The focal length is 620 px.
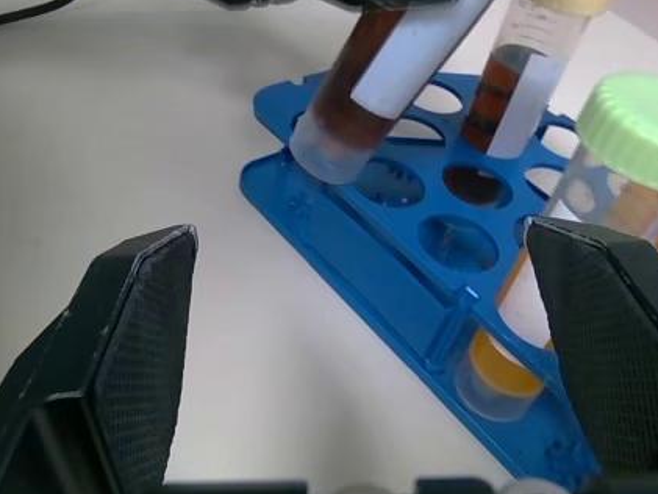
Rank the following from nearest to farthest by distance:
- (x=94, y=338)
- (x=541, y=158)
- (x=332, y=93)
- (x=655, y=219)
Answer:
(x=94, y=338), (x=655, y=219), (x=332, y=93), (x=541, y=158)

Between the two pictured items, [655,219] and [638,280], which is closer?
[638,280]

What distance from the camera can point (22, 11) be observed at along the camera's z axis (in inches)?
12.07

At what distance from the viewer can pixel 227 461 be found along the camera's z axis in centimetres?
17.6

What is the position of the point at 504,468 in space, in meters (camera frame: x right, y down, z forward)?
(0.055, 0.069, 0.196)

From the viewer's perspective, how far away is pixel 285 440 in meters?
0.186

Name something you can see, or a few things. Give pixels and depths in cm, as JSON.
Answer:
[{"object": "blue rack", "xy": [366, 236], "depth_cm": 21.1}, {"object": "brown tube", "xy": [388, 47], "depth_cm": 17.4}]

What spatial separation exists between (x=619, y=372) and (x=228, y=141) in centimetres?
22.6

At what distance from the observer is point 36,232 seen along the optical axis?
221 mm

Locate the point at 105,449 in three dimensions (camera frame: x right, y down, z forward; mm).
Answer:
(-23, 21, 63)

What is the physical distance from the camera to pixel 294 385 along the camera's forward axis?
20.0cm

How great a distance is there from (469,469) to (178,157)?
0.168 m

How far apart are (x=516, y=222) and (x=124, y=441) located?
175mm

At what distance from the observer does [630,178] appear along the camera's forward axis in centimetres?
13.8

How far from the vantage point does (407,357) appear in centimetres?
21.2

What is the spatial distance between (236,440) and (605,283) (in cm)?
13.1

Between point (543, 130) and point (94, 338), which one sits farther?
point (543, 130)

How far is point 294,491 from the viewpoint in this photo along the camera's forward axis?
54 mm
